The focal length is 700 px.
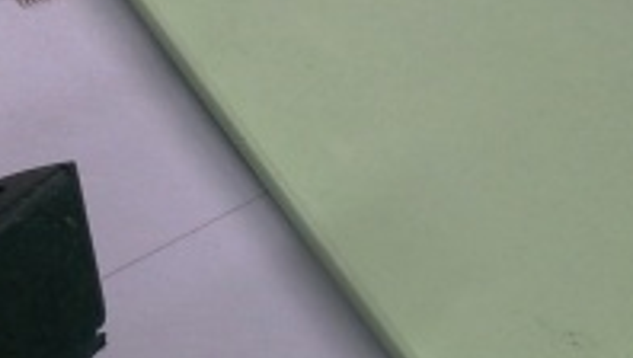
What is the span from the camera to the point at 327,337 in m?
0.182

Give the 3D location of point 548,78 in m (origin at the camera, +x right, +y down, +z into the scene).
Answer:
(0.083, -0.036, 0.244)

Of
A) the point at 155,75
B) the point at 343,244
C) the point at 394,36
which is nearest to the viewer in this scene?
the point at 343,244

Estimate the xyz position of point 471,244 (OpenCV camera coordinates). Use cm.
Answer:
(4.6, 1.9, 20.2)

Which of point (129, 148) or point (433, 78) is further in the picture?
point (433, 78)

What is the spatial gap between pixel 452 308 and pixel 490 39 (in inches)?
4.17

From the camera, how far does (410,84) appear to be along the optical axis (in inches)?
9.04

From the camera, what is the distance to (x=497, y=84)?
0.779 ft

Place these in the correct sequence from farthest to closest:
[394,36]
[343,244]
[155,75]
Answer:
[394,36] → [155,75] → [343,244]

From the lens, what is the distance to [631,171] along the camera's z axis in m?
0.230

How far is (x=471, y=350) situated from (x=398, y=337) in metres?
0.023

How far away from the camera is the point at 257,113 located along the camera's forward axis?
212 millimetres

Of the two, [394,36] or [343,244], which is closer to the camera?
[343,244]

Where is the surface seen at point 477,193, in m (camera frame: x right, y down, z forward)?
(0.050, 0.005, 0.212)

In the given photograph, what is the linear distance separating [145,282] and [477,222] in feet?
0.318

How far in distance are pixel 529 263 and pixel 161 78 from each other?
0.123 m

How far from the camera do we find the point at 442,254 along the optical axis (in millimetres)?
198

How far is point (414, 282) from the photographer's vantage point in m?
0.192

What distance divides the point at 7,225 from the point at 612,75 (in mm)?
229

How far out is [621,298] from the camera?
20.2 centimetres

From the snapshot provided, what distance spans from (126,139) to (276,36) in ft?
0.193

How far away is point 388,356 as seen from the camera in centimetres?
18.2

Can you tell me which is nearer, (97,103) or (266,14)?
(97,103)
